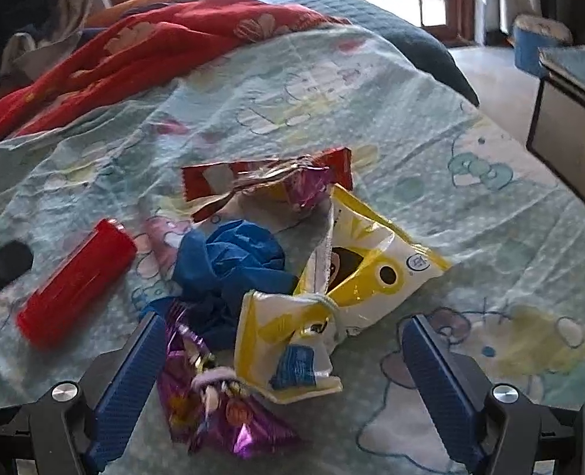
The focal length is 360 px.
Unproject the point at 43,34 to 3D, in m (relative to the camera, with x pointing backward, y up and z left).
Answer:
(-0.810, 0.643, 0.796)

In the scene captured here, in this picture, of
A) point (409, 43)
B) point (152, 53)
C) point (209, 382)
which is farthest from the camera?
point (409, 43)

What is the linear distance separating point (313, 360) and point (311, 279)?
0.04 m

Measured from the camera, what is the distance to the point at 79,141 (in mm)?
345

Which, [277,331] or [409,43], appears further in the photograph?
[409,43]

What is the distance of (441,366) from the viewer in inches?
3.38

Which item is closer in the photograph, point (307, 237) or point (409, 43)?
point (307, 237)

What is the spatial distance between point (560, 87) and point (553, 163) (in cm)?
20.4

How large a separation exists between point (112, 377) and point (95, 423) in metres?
0.01

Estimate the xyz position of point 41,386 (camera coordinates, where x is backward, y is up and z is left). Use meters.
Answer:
(-0.168, -0.093, 0.153)

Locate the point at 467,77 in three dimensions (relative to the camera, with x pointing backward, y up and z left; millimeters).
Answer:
(-1395, 729, -807)

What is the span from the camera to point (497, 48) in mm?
1527

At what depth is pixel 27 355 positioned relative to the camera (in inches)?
7.27

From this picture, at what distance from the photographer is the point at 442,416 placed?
8.1cm

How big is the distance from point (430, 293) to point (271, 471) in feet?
0.37

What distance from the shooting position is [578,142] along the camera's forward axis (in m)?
0.59

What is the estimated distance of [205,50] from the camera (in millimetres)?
397

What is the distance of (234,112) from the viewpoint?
31.2 centimetres

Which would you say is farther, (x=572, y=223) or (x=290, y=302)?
(x=572, y=223)

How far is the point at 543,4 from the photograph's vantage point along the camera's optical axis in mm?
1194

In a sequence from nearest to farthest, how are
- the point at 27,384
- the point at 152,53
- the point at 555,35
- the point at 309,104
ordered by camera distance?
1. the point at 27,384
2. the point at 309,104
3. the point at 152,53
4. the point at 555,35

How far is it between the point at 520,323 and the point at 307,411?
11.1 cm

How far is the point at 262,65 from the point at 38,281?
311 mm
